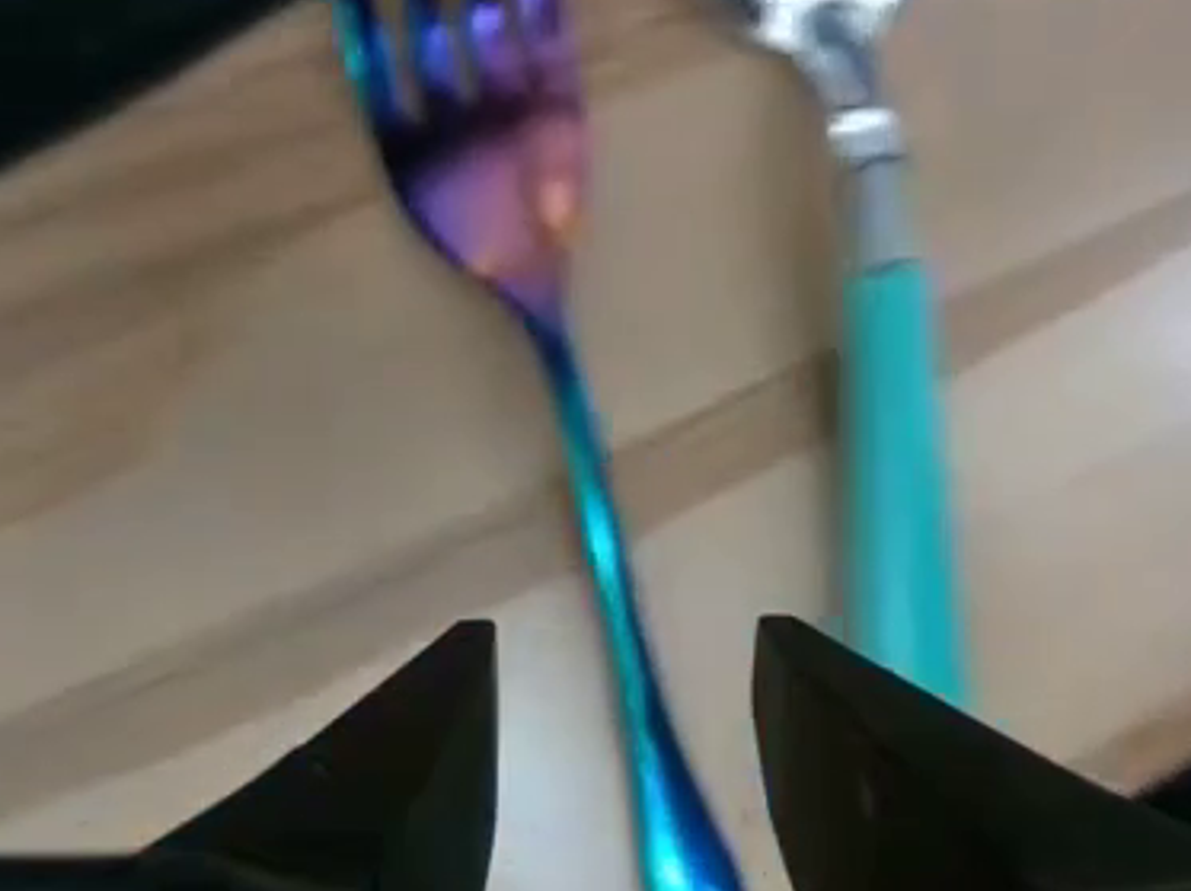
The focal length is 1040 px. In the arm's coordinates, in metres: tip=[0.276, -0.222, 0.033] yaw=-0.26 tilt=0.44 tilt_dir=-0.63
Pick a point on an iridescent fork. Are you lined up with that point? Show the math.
Iridescent fork: at (579, 442)
Where the gripper would land: (489, 484)
Error right in the picture ≈ 0.012 m
Error up in the picture ≈ 0.006 m
Picture right, in the arm's axes = (cos(yaw), sin(yaw)) = (cos(-0.26), sin(-0.26)) = (0.966, -0.257)
Picture up, in the arm's axes = (-sin(yaw), cos(yaw)) = (0.257, 0.966)
Move = error right * picture right + error up * picture up = 0.012 * (0.966, -0.257) + 0.006 * (0.257, 0.966) = (0.013, 0.003) m
Target = tip + move = (0.276, -0.222) + (0.013, 0.003) = (0.289, -0.219) m
Distance to move = sqrt(0.013^2 + 0.003^2) = 0.013 m
Lined up (within 0.02 m)? 0.013 < 0.02, so yes
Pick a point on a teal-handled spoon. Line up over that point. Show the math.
Teal-handled spoon: at (892, 410)
Where the gripper would land: (489, 484)
Error right in the picture ≈ 0.057 m
Error up in the picture ≈ 0.007 m
Picture right, in the arm's axes = (cos(yaw), sin(yaw)) = (cos(-0.26), sin(-0.26)) = (0.966, -0.257)
Picture up, in the arm's axes = (-sin(yaw), cos(yaw)) = (0.257, 0.966)
Move = error right * picture right + error up * picture up = 0.057 * (0.966, -0.257) + 0.007 * (0.257, 0.966) = (0.057, -0.008) m
Target = tip + move = (0.276, -0.222) + (0.057, -0.008) = (0.333, -0.230) m
Distance to move = sqrt(0.057^2 + (-0.008)^2) = 0.058 m
Lined up before moving (within 0.02 m)? 0.058 >= 0.02, so no
